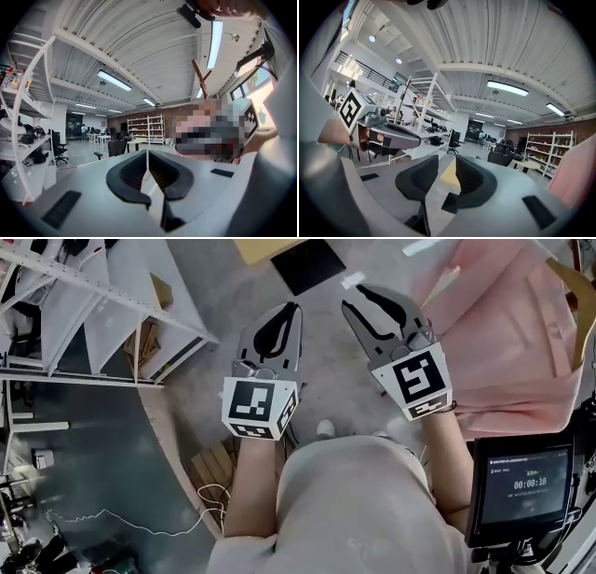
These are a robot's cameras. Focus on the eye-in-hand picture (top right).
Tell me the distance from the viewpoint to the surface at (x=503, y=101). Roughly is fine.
264 cm
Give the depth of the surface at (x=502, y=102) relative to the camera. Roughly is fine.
284 cm
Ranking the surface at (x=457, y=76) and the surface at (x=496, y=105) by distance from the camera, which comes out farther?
The surface at (x=496, y=105)
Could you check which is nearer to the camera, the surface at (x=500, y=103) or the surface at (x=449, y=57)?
The surface at (x=449, y=57)
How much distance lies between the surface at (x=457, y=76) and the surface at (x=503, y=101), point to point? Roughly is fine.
237 cm
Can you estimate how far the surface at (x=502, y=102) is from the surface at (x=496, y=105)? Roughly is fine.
33 cm
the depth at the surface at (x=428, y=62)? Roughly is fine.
145 cm
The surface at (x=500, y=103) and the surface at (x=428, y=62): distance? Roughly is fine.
342 cm
